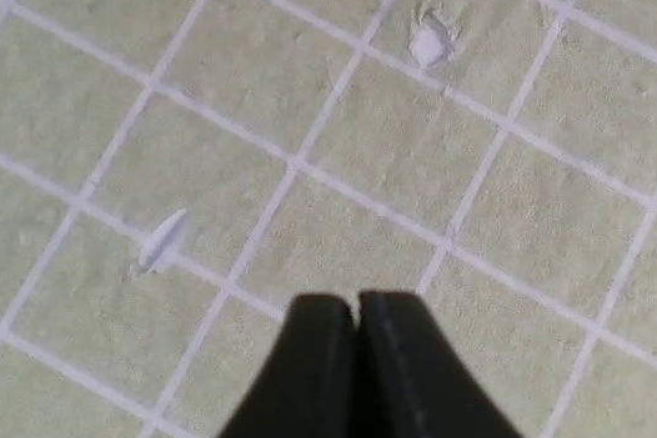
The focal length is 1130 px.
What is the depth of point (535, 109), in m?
0.332
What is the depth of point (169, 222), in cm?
31.9
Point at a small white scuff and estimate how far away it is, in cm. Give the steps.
Pixel: (164, 240)
Endpoints: (143, 273), (183, 209)
Size in the image = √((183 - 143)² + (273 - 209)²) = 75 px
Physical size ≈ 2.1 cm
Depth = focal length · physical size / size in the image = 1130 · 2.1 / 75 = 31.6 cm
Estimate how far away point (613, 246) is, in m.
0.324
